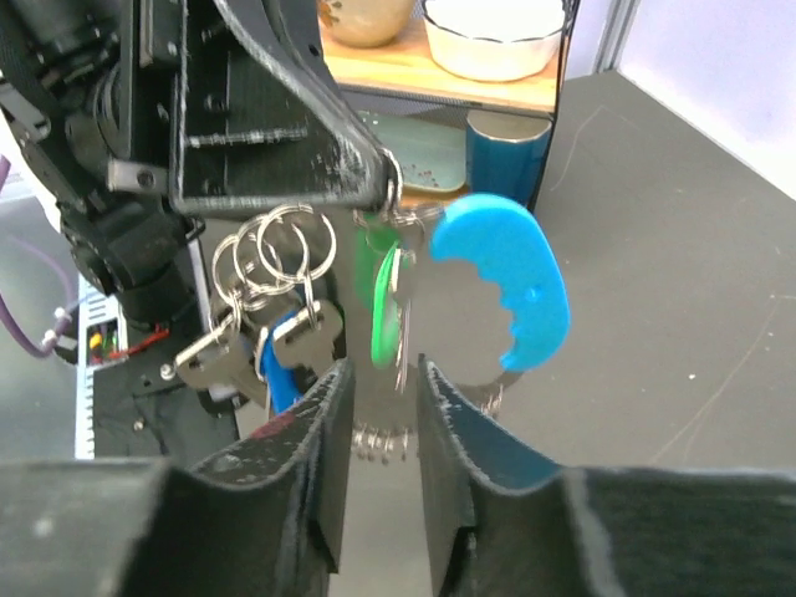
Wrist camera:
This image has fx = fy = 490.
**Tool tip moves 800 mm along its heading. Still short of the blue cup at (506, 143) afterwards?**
No

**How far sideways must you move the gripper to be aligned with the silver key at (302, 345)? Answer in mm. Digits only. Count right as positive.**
-25

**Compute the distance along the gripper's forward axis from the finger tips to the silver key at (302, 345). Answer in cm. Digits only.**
0.5

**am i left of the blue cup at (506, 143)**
Yes

